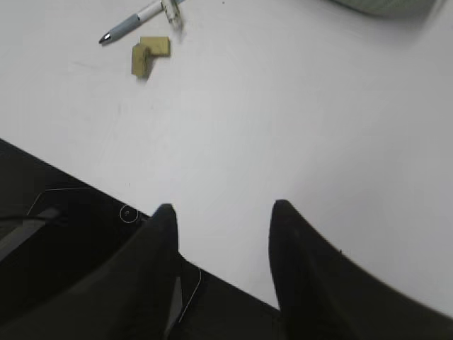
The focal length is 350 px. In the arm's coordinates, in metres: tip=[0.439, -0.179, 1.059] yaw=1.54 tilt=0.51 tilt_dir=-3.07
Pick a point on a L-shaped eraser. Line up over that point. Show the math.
L-shaped eraser: pixel (157, 47)
Going straight down, the gripper lands at: (234, 197)
Error right in the picture ≈ -0.085 m
Error up in the picture ≈ 0.170 m
Picture right, in the arm's axes = (cos(yaw), sin(yaw)) = (cos(1.54), sin(1.54)) = (0.031, 1.000)
Picture up, in the arm's axes = (-sin(yaw), cos(yaw)) = (-1.000, 0.031)
Move = error right × picture right + error up × picture up = -0.085 × (0.031, 1.000) + 0.170 × (-1.000, 0.031) = (-0.173, -0.080) m
New position = tip + move = (0.439, -0.179) + (-0.173, -0.080) = (0.266, -0.259) m
Length of the move = √((-0.173)² + (-0.080)²) = 0.191 m
Lined up before moving (within 0.02 m)? 0.191 ≥ 0.02, so no
